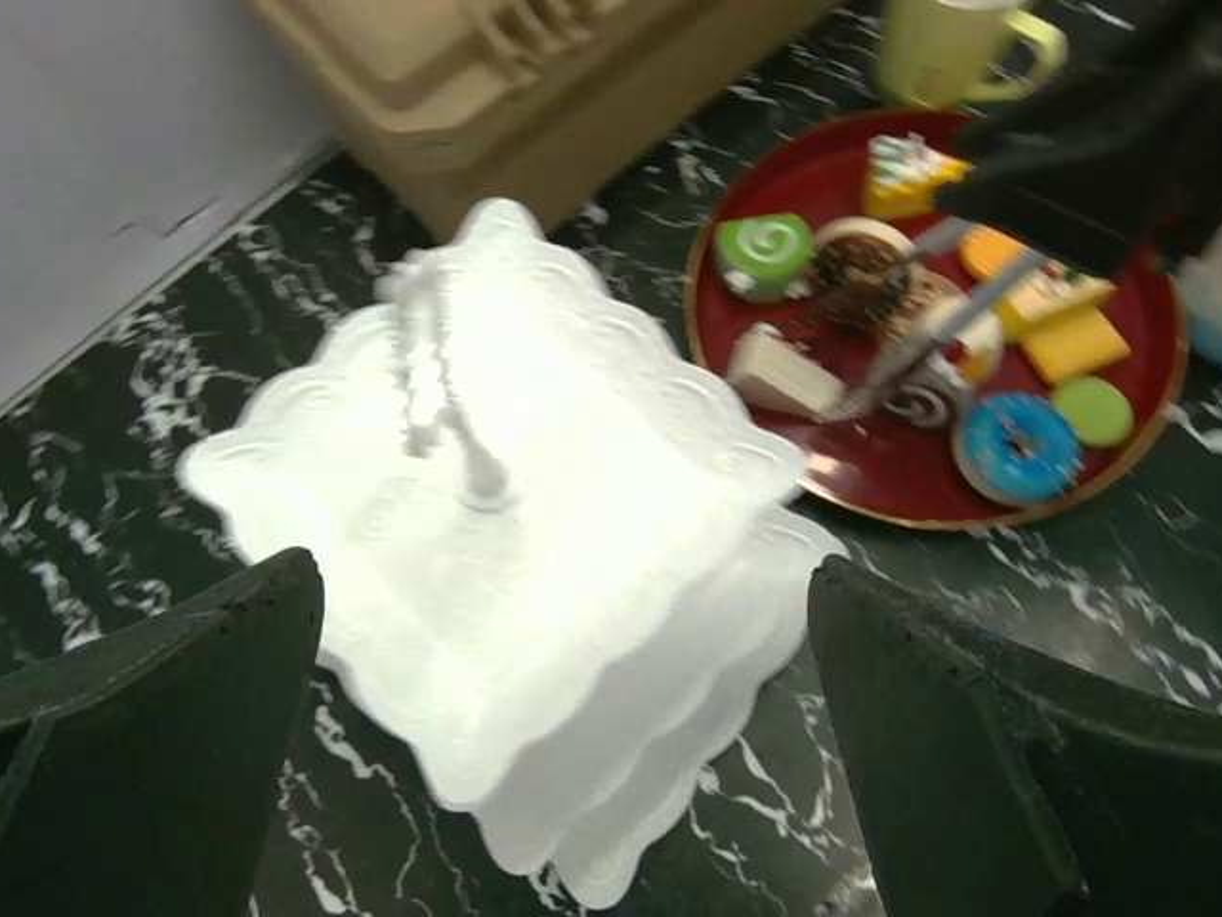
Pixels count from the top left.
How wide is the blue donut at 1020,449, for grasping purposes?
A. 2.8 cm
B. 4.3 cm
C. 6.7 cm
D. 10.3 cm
C
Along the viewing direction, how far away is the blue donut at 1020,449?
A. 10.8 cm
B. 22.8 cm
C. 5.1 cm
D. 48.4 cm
D
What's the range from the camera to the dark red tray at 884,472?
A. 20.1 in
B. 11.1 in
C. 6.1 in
A
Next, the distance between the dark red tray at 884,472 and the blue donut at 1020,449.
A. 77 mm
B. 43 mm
A
